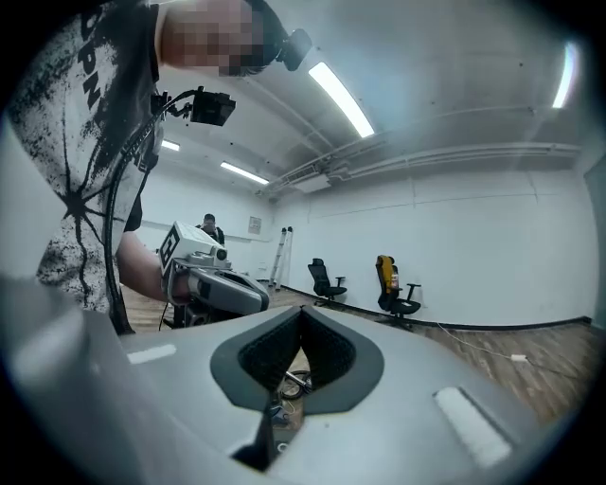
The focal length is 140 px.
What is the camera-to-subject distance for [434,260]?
1.862 metres

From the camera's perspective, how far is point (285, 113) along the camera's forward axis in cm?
203.7

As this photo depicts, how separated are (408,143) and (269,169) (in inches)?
131.01

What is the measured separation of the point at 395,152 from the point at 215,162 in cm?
443.1

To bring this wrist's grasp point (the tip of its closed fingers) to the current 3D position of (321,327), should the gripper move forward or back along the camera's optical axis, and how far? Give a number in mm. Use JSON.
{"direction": "back", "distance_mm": 24}

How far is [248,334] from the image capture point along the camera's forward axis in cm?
6.4

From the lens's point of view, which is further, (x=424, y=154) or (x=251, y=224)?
(x=251, y=224)

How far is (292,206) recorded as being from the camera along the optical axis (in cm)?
467.0

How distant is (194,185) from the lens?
11.993ft

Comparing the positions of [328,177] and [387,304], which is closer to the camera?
[387,304]

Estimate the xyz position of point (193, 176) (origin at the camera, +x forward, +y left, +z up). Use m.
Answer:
(3.612, 3.442, 1.917)

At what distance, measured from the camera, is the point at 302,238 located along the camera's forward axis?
13.423 feet

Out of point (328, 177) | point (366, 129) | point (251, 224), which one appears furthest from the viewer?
point (251, 224)

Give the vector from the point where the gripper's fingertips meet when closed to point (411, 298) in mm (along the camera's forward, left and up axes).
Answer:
(1869, -1829, -980)

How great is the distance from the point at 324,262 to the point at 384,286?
59.67 inches

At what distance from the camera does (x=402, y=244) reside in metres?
2.283

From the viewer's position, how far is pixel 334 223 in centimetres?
341.1

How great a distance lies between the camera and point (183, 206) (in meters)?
3.435

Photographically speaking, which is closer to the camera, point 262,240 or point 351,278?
point 351,278

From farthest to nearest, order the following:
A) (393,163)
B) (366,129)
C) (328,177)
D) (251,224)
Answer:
(251,224)
(328,177)
(393,163)
(366,129)

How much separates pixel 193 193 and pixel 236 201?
141.8cm

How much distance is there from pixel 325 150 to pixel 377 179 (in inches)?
51.37

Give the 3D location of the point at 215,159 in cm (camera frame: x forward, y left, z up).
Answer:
(321.3, 238.5, 211.6)

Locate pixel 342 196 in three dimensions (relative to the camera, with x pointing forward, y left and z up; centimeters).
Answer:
(339.2, -95.1, 102.5)

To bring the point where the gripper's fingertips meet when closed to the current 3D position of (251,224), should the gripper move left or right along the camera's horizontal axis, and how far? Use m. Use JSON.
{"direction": "left", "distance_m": 1.890}

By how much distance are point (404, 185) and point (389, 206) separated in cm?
54.8

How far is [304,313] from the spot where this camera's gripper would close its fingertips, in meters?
0.011
